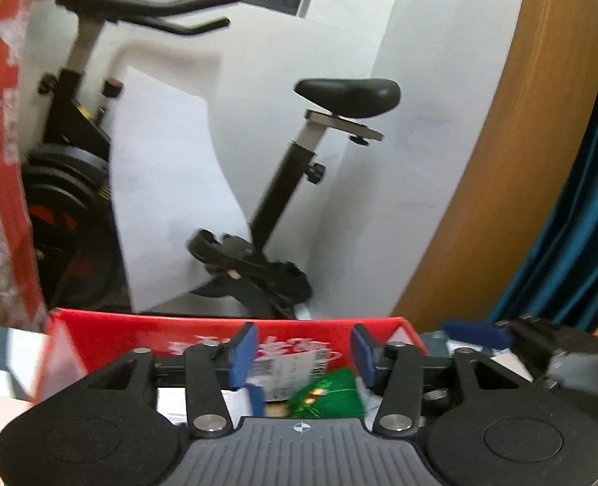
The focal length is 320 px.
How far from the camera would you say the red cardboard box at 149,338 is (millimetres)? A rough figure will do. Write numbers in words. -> Two hundred nine millimetres.
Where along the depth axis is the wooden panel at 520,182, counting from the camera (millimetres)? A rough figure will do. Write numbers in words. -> Five hundred thirty-two millimetres.
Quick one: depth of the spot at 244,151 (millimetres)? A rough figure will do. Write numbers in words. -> Nine hundred fifty-seven millimetres.
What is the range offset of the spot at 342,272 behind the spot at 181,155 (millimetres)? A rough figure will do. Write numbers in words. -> Two hundred seventy-two millimetres.
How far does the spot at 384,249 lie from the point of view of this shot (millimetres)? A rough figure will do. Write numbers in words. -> Eight hundred two millimetres.
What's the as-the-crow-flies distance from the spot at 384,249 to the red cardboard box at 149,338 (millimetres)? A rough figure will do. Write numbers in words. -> Six hundred eighty-three millimetres.
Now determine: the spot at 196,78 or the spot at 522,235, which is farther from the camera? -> The spot at 196,78.
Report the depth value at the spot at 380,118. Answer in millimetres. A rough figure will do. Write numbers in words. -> Eight hundred sixty-three millimetres.
